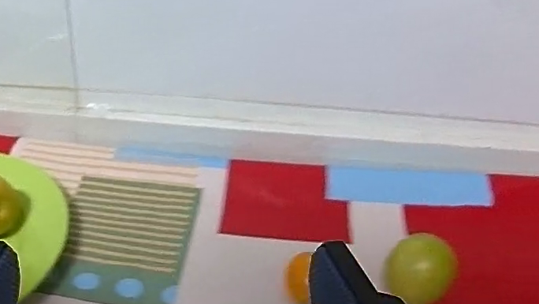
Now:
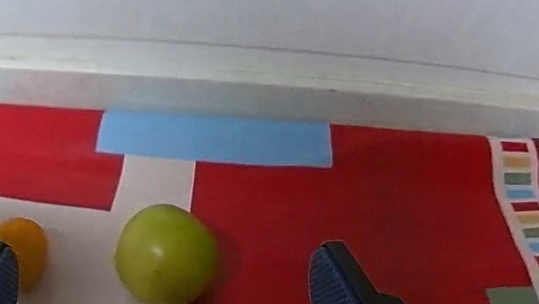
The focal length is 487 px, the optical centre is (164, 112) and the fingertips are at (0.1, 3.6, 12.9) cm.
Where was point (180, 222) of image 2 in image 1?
[433, 246]
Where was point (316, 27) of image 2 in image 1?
[477, 100]
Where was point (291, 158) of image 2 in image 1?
[465, 199]
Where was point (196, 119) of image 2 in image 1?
[397, 172]
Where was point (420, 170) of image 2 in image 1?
out of view
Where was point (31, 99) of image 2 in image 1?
[262, 156]
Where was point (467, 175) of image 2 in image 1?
out of view
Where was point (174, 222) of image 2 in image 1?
[428, 246]
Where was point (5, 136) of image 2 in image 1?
[246, 187]
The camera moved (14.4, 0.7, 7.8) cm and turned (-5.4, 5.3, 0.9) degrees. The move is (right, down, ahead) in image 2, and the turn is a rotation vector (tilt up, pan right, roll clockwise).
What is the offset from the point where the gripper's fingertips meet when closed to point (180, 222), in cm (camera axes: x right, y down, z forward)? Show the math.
Match in image 1: (433, 246)
Lens distortion: too large to triangulate
Depth ~ 21.5 cm
Right of the camera = (x - centre x) * depth / focal length = (180 - 164) * 21.5 / 487 = 0.7 cm
Down from the camera = (y - centre y) * depth / focal length = (222 - 112) * 21.5 / 487 = 4.9 cm
From the fingertips = (right, down, depth) - fingertips = (0.7, 4.9, 21.5) - (0.1, 3.6, 12.9) = (0.6, 1.3, 8.6) cm
If I closed now, would that point be between the fingertips? no
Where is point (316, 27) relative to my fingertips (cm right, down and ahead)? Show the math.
Match in image 1: (477, 100)
Lens distortion: too large to triangulate
Depth ~ 31.6 cm
Right of the camera ~ 10.3 cm
Down from the camera ~ -5.8 cm
From the fingertips = (right, down, depth) - fingertips = (10.3, -5.8, 31.6) - (0.1, 3.6, 12.9) = (10.2, -9.4, 18.7) cm
If I closed now, would that point be between the fingertips? no
